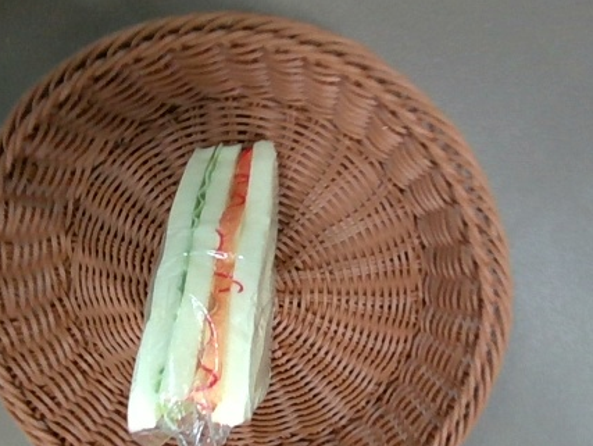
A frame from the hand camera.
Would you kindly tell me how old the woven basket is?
I'm sorry, but I can't tell the basket's age from a photo.
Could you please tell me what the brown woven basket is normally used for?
Holding or carrying things
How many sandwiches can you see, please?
One sandwich
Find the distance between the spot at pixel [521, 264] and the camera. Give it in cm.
~31.9 cm
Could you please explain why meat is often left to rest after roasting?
Resting helps the meat keep more of its juices when it is cut.
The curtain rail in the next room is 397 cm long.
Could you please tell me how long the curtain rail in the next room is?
397 cm
